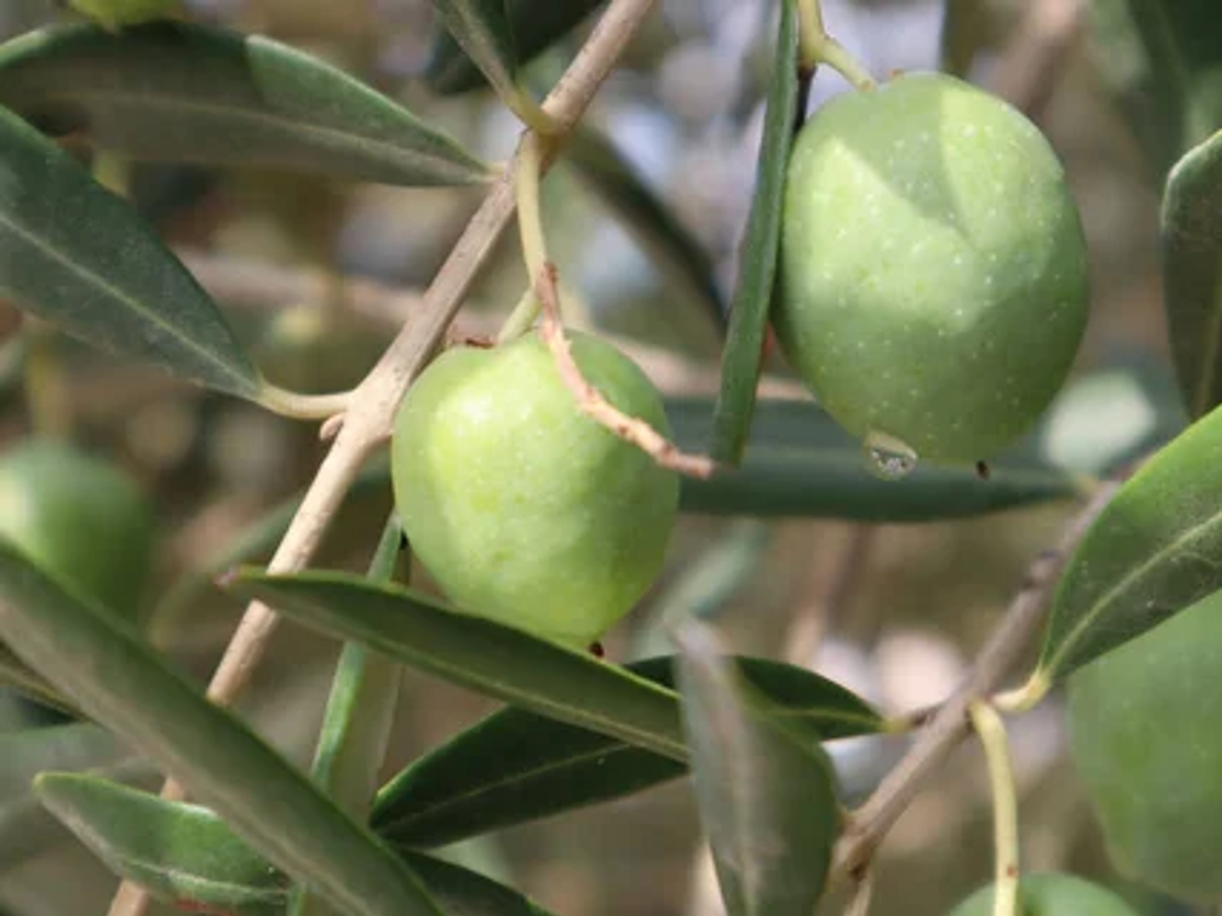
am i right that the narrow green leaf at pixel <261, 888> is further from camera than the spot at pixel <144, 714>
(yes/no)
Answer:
Yes.
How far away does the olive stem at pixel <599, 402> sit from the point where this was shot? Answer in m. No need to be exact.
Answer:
0.19 metres or so.
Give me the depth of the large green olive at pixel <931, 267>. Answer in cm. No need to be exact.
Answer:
Maybe 20 centimetres.
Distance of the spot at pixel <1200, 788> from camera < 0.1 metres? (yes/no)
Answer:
No.
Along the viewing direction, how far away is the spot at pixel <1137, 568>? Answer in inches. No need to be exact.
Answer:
Looks like 8 inches.
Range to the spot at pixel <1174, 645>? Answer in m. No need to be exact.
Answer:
Roughly 0.24 metres from the viewpoint.
